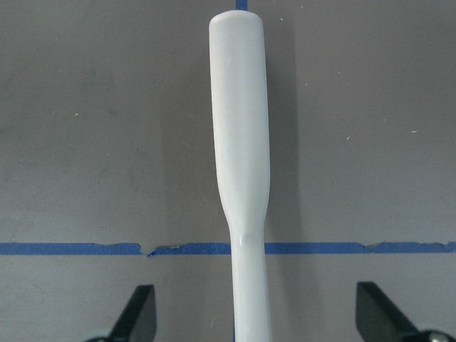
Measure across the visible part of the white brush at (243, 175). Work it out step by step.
True size ≈ 3.8 cm
Opposite edges: (216, 177), (269, 175)
Size in pixels = √((269 - 216)² + (177 - 175)²) = 53 px
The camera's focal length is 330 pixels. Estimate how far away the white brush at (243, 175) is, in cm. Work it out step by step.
Distance from the camera = focal length × true size / size in pixels = 330 × 3.8 / 53 = 23.7 cm
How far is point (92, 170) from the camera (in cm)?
27.4
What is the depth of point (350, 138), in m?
0.28
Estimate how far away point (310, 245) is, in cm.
28.6
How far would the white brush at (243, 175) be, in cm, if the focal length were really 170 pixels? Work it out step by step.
Distance from the camera = focal length × true size / size in pixels = 170 × 3.8 / 53 = 12.2 cm
